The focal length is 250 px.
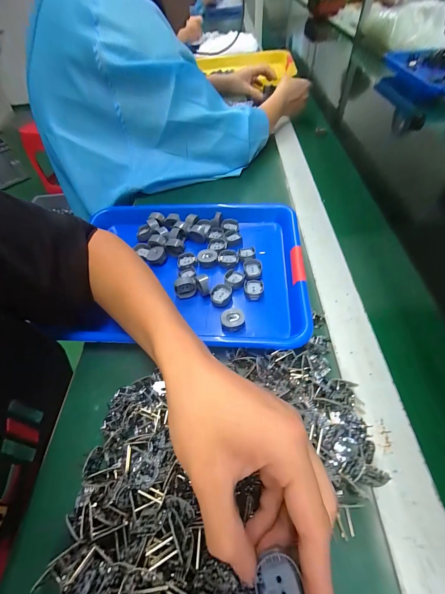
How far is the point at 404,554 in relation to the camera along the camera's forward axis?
0.19 m

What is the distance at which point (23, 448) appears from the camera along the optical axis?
0.717ft

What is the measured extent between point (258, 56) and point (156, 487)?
1287 millimetres

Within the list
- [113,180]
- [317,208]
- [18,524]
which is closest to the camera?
[18,524]

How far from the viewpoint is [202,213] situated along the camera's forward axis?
419 mm

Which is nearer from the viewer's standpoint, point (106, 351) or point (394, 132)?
point (106, 351)

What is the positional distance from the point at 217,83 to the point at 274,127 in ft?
0.82

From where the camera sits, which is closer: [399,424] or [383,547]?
[383,547]

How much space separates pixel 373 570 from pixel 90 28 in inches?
27.98

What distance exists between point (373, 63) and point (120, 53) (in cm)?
121.9

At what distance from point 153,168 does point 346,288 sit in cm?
41.5

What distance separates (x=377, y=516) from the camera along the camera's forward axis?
20.2cm

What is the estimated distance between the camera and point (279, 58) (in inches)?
35.74

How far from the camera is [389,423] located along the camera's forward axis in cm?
23.9

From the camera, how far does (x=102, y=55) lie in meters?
0.39

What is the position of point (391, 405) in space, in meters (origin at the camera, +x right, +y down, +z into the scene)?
(0.166, 0.106, 0.249)

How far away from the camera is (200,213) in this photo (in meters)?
0.42

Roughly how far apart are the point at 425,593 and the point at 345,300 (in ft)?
0.82

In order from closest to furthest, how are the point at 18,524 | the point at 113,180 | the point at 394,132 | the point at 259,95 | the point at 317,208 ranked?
1. the point at 18,524
2. the point at 317,208
3. the point at 113,180
4. the point at 259,95
5. the point at 394,132

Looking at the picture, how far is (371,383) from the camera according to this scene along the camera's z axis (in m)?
0.26

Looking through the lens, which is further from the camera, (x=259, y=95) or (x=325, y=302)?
(x=259, y=95)

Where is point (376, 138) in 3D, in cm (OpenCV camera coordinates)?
(84.3, -86.7, 139.1)

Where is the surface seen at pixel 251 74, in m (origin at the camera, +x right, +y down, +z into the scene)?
(0.080, -0.614, 0.701)
